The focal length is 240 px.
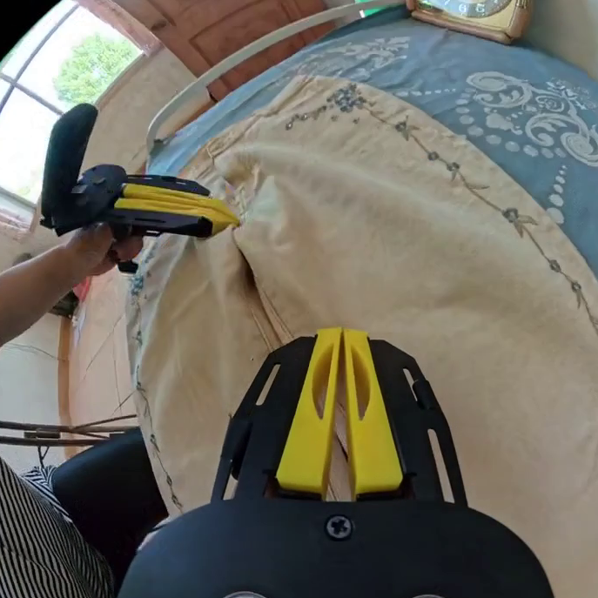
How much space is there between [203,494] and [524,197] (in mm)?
476

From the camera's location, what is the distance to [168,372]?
290mm

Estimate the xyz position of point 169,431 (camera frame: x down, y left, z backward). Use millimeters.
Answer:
(162, 177, -269)

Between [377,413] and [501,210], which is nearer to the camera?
[377,413]

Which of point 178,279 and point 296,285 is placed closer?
point 296,285

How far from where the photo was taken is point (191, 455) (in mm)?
243

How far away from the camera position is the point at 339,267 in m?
0.230

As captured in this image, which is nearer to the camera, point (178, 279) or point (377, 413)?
point (377, 413)

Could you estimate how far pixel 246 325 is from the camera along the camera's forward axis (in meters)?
0.233

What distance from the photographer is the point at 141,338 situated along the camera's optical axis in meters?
0.356

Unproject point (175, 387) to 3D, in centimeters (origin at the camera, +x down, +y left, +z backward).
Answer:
(10.4, 15.9, -27.7)

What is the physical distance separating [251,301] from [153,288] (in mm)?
237

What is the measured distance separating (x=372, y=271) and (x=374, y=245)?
0.026m

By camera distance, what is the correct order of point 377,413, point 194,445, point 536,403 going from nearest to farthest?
1. point 377,413
2. point 536,403
3. point 194,445

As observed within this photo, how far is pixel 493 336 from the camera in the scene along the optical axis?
151 millimetres

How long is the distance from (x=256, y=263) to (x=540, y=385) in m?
0.272

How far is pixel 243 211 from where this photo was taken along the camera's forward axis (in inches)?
12.48

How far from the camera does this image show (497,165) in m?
0.185

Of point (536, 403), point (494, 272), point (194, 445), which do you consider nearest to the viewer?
point (536, 403)

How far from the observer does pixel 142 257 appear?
428 millimetres

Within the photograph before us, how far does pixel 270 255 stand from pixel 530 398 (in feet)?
0.859

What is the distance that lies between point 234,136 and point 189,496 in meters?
0.578

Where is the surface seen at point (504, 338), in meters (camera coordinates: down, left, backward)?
(0.025, -0.160, -0.146)
